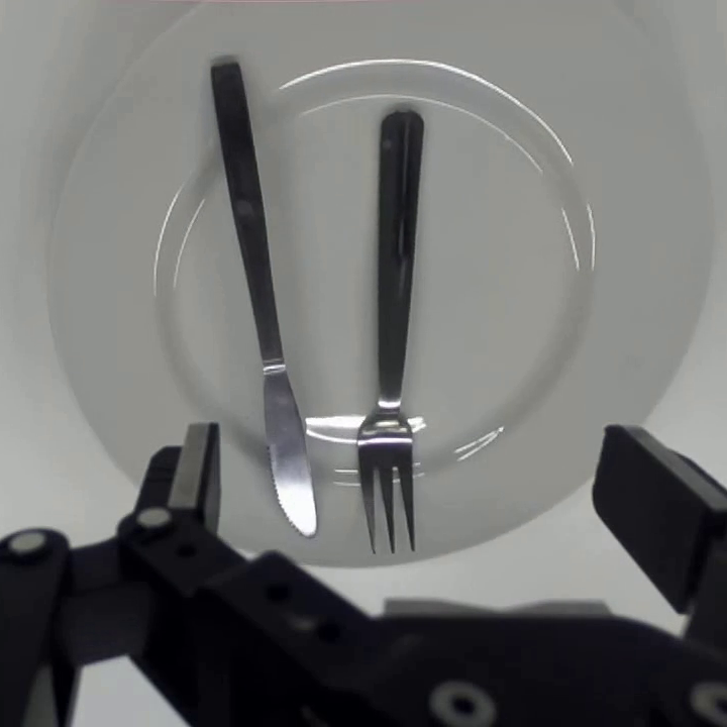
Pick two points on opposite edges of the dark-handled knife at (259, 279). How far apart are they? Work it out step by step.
Physical size ≈ 20.6 cm
Edges: (225, 57), (300, 534)
Size in the image = √((300 − 225)² + (534 − 57)²) = 483 px
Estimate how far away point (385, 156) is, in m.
0.264
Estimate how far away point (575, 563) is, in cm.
36.7
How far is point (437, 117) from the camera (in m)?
0.261
